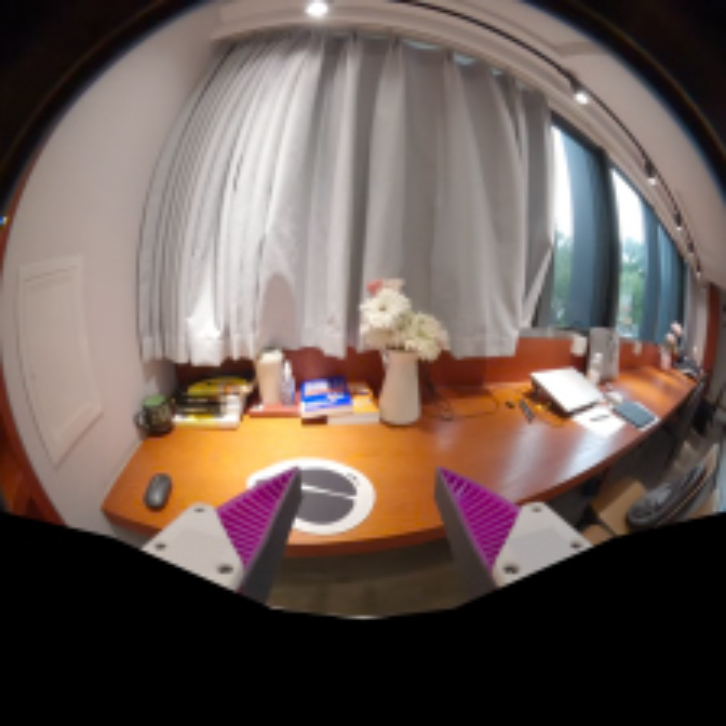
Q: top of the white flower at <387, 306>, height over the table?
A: Its top is 36.3 cm up.
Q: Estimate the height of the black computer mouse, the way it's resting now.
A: It's 2.8 cm tall.
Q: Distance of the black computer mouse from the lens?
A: Estimated at 40.9 cm.
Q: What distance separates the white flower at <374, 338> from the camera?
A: Roughly 72.3 cm.
